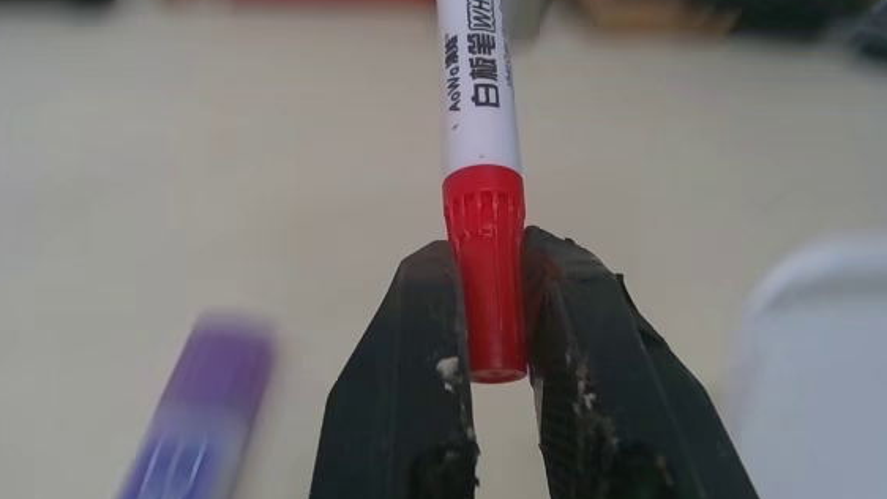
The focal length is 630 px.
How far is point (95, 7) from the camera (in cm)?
37.4
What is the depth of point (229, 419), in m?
0.17
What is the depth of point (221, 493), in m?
0.15
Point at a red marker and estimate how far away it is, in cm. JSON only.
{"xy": [482, 188], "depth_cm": 10.0}
